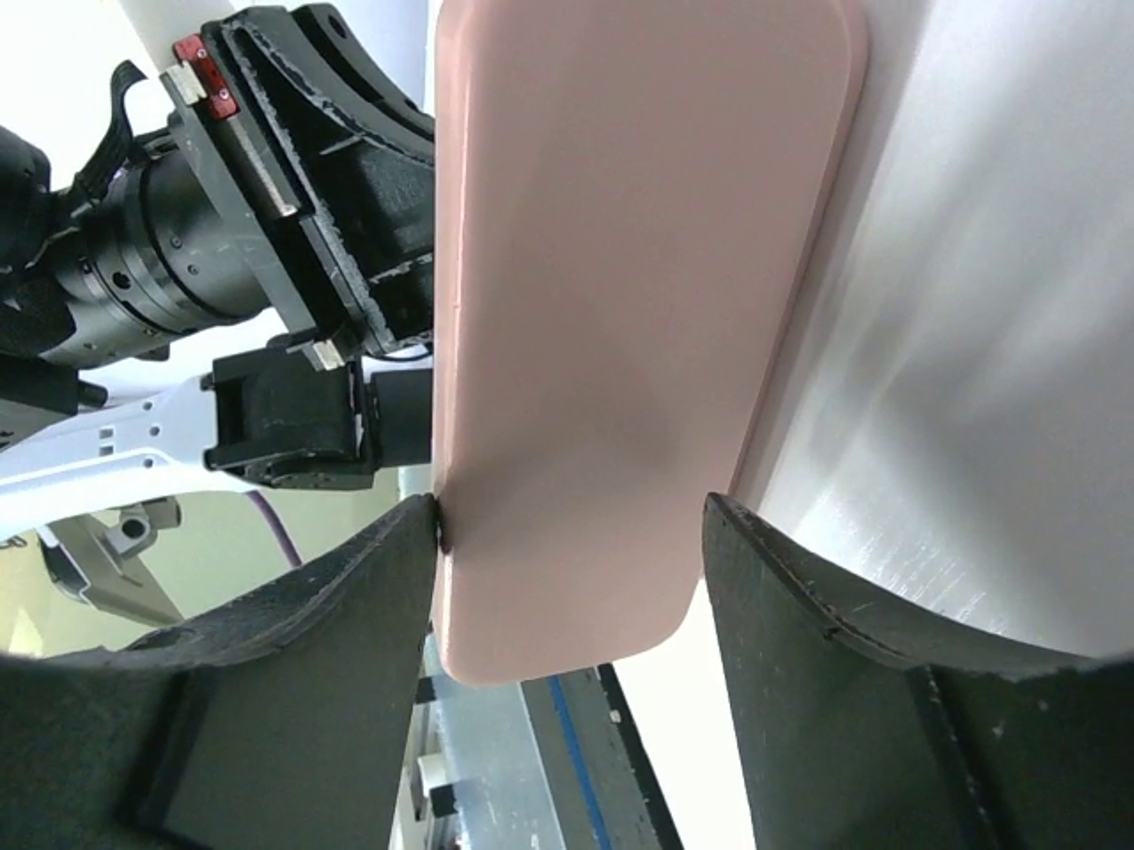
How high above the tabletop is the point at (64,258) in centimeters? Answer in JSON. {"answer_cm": 17.0}
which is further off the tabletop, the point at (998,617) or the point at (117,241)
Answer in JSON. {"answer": "point at (117,241)"}
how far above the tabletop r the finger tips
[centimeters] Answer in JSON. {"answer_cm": 5.5}
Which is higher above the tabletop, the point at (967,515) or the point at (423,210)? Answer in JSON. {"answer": "point at (423,210)"}
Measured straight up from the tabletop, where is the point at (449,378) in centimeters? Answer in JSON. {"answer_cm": 8.0}
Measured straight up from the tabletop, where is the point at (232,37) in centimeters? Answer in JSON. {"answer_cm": 11.2}
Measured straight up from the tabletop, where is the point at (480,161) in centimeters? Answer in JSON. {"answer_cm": 7.7}
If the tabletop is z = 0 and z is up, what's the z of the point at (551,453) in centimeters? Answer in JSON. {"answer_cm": 6.0}
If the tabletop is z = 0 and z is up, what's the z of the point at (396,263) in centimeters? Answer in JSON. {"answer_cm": 7.2}
